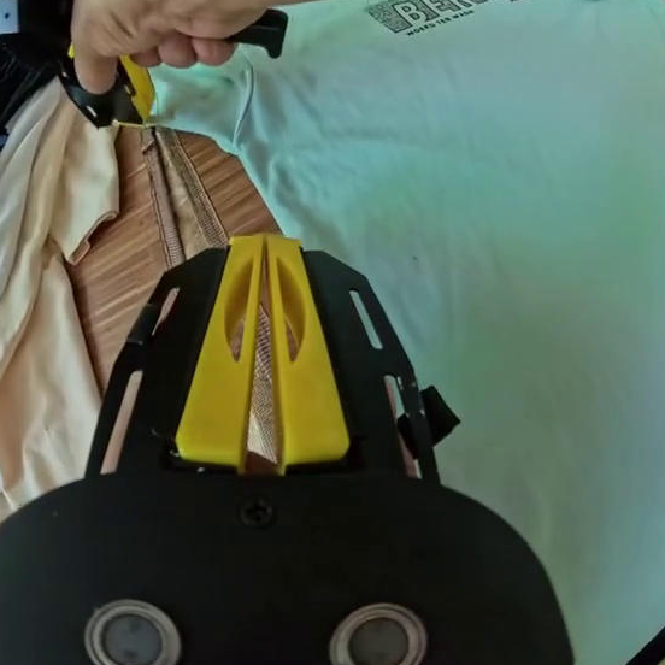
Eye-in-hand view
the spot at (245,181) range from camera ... 250 millimeters.
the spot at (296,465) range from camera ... 69 millimeters.
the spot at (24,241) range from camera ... 241 millimeters.
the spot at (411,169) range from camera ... 230 millimeters.
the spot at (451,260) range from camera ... 212 millimeters.
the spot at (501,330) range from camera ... 197 millimeters.
